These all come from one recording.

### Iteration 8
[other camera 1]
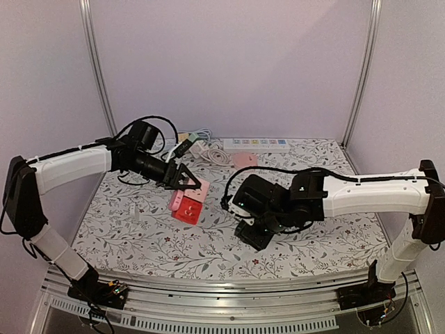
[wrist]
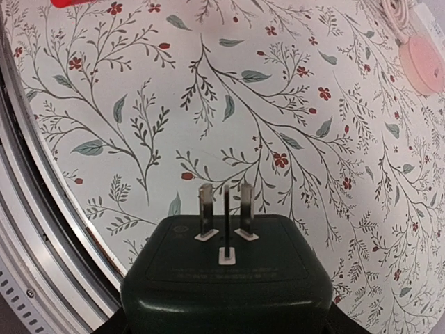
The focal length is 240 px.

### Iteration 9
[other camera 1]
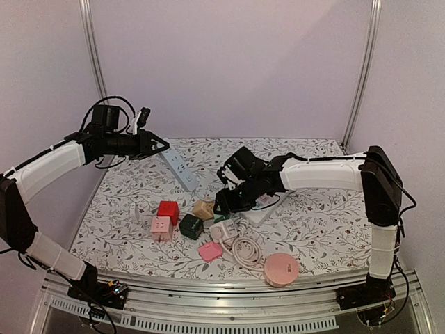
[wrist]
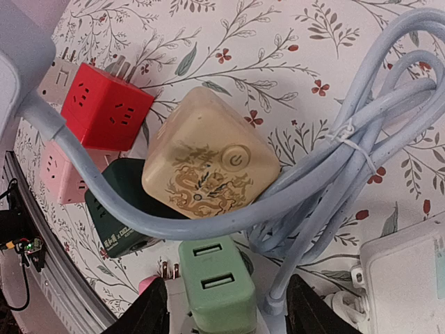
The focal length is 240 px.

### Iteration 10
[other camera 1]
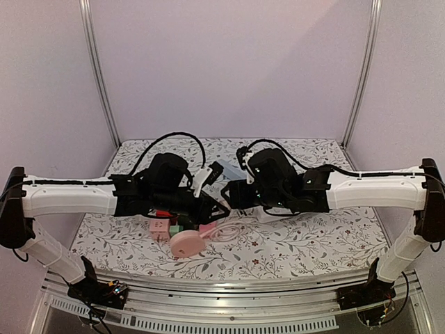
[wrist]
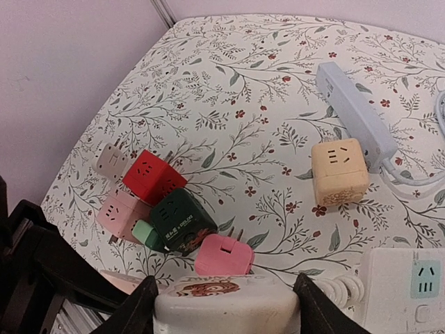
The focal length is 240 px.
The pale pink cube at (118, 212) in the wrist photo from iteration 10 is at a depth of 0.292 meters.
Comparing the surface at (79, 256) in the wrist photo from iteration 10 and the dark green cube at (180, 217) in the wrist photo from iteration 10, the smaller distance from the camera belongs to the surface at (79, 256) in the wrist photo from iteration 10.
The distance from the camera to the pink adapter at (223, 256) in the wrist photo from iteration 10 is 0.264 meters.
